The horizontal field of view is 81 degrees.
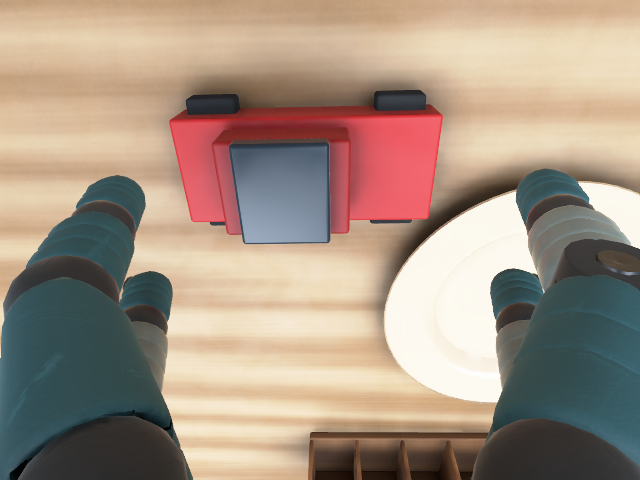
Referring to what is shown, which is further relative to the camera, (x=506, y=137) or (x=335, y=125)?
(x=506, y=137)

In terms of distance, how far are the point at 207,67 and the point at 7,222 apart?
179mm

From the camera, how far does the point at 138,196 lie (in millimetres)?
114

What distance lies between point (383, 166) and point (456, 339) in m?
0.17

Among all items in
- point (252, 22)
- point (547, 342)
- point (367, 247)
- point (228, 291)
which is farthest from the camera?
point (228, 291)

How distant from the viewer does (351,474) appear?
38.9cm

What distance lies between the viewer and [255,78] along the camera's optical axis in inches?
8.04

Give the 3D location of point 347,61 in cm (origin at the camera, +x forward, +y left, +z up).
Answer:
(19.9, -1.5, 9.5)

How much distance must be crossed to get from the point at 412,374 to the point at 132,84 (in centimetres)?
27.8

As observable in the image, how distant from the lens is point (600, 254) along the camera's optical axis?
0.07m

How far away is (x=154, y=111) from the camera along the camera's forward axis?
0.703 feet

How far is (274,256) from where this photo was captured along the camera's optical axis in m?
0.26

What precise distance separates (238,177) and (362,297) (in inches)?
5.86

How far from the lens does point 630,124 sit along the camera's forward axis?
213mm

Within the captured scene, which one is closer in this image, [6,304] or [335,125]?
[6,304]

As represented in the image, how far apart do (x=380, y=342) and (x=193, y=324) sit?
152 mm

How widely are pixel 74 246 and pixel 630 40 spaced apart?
0.26 m

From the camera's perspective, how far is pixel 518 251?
25.3cm

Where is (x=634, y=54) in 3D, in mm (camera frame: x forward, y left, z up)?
(195, -163, 96)

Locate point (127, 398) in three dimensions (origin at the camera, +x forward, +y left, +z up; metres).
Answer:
(0.048, 0.025, -0.020)

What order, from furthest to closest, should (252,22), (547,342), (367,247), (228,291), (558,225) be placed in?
(228,291) → (367,247) → (252,22) → (558,225) → (547,342)

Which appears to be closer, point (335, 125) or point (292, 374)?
point (335, 125)

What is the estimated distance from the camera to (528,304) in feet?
0.38
